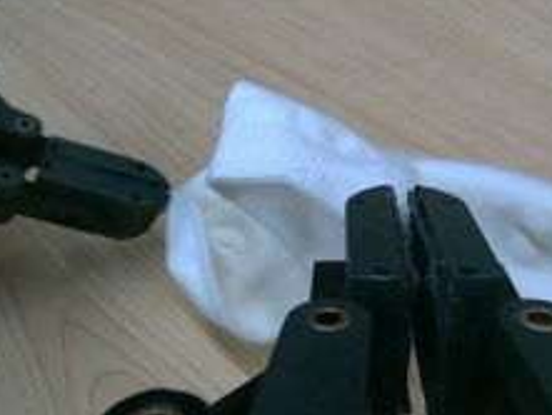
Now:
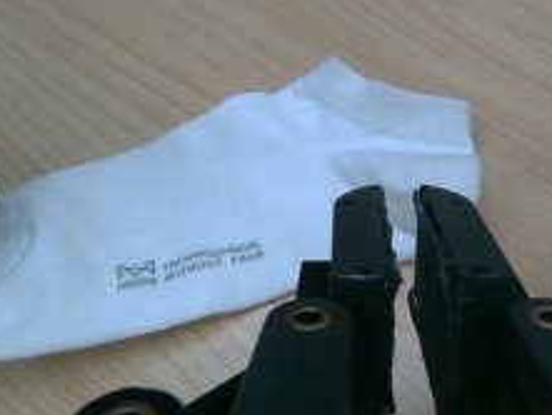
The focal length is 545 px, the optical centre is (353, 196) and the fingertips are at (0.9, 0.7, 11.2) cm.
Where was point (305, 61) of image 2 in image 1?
[413, 57]
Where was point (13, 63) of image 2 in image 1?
[143, 70]
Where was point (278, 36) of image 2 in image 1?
[384, 35]
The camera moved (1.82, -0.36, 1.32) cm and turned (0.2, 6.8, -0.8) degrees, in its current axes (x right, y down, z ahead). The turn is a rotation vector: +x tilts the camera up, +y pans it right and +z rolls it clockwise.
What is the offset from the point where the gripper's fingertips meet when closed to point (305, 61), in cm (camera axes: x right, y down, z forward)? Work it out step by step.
Match in image 1: (413, 57)
Lens distortion: small
Corrected for the turn = (413, 57) rotated by (-0.2, -6.8, 0.8) degrees = (350, 60)
Shift in x = 350 - 305 = 45 px
Pixels from centre = 350 - 353 = -3 px
Depth = (focal length * move right - pixels from centre * move ahead) / shift = (545 * 1.82 - (-3) * 1.32) / 45 = (991.9 - (-3.96)) / 45 = 995.86 / 45 = 22.1 cm
Right of the camera = (x - centre x) * depth / focal length = (305 - 353) * 22.1 / 545 = -1.9 cm
Down from the camera = (y - centre y) * depth / focal length = (61 - 196) * 22.1 / 545 = -5.5 cm
From the fingertips = (right, down, depth) - fingertips = (-1.9, -5.5, 22.1) - (0.9, 0.7, 11.2) = (-2.8, -6.2, 10.9) cm
Is that point where the fingertips would close? no
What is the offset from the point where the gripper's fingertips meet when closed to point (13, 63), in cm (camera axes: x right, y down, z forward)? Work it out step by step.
Match in image 1: (143, 70)
Lens distortion: small
Corrected for the turn = (143, 70) rotated by (-0.2, -6.8, 0.8) degrees = (67, 62)
Shift in x = 67 - 13 = 54 px
Pixels from centre = 67 - 353 = -286 px
Depth = (focal length * move right - pixels from centre * move ahead) / shift = (545 * 1.82 - (-286) * 1.32) / 54 = (991.9 - (-377.52)) / 54 = 1369.42 / 54 = 25.4 cm
Right of the camera ~ -16.0 cm
Down from the camera ~ -6.3 cm
From the fingertips = (right, down, depth) - fingertips = (-16.0, -6.3, 25.4) - (0.9, 0.7, 11.2) = (-16.9, -7.0, 14.2) cm
Is that point where the fingertips would close? no
